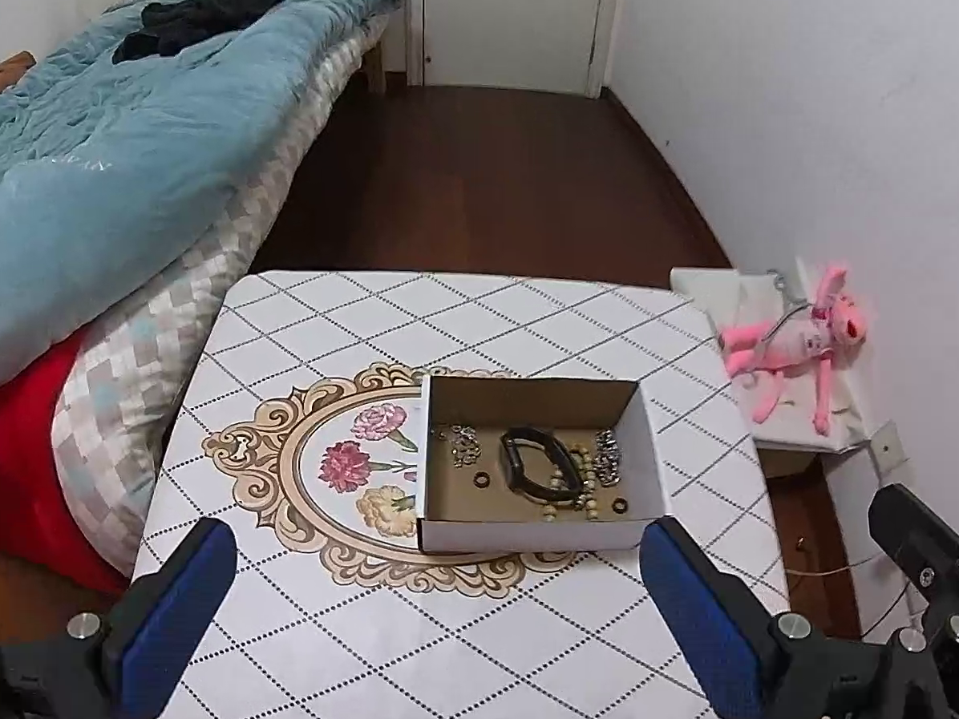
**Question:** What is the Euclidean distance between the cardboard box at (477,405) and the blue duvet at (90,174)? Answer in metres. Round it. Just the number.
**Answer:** 0.49

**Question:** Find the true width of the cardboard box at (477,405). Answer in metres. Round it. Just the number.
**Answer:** 0.13

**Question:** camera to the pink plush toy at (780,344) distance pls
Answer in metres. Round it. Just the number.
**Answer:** 0.77

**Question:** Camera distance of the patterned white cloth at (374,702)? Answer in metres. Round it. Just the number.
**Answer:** 0.29

